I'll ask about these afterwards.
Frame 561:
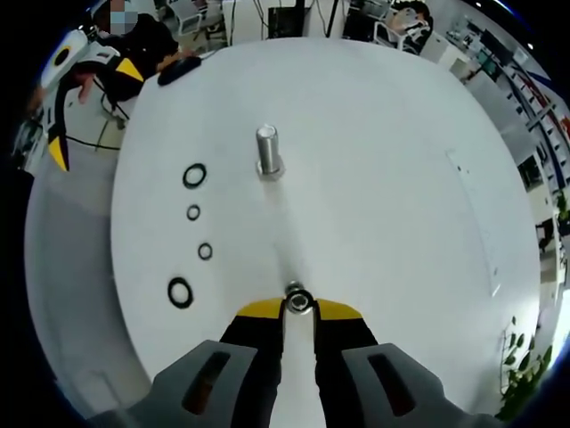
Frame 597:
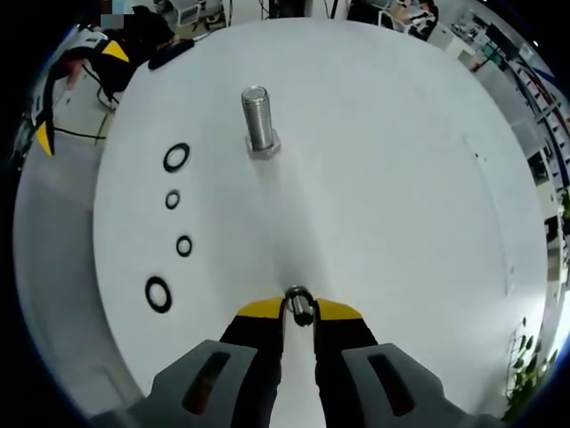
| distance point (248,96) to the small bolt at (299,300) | 143 millimetres. |
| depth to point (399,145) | 175 millimetres. |
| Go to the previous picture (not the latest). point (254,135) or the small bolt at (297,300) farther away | Point (254,135). |
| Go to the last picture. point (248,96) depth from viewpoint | 104 millimetres. |
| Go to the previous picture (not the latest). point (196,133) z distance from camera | 224 millimetres. |
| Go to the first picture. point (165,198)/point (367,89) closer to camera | Point (165,198). |
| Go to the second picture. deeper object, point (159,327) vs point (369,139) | Point (369,139). |
